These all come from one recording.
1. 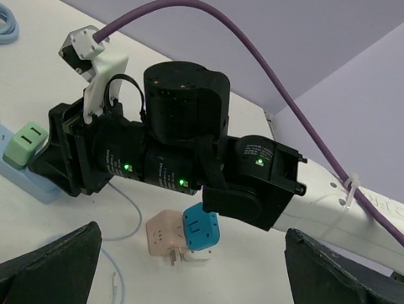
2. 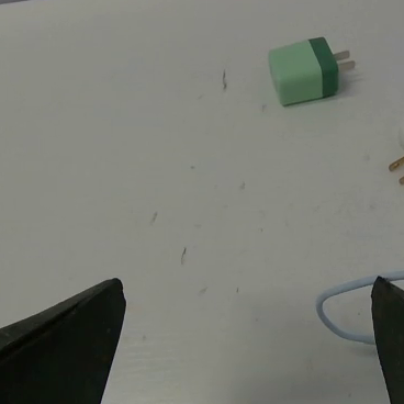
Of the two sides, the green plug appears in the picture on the right.
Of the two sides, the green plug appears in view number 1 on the left.
